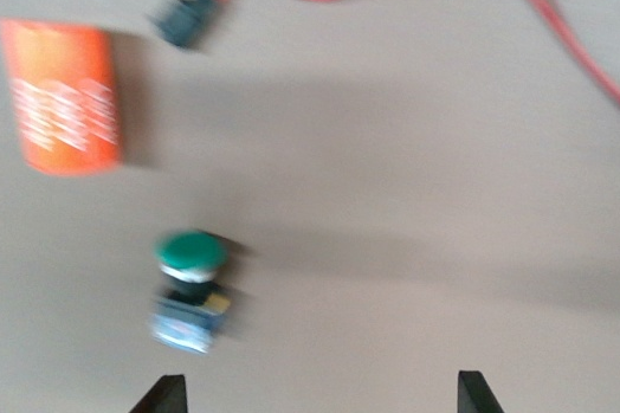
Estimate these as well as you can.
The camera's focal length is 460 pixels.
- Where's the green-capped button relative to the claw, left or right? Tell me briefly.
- Left, as far as I can tell.
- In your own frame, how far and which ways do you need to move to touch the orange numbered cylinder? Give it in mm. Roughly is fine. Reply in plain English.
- Looks like 150 millimeters to the left, 133 millimeters up and 95 millimeters forward.
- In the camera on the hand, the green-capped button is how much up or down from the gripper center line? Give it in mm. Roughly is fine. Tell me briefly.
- 25 millimeters up.
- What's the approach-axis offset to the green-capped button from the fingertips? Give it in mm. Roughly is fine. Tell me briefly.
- Still 126 millimeters.
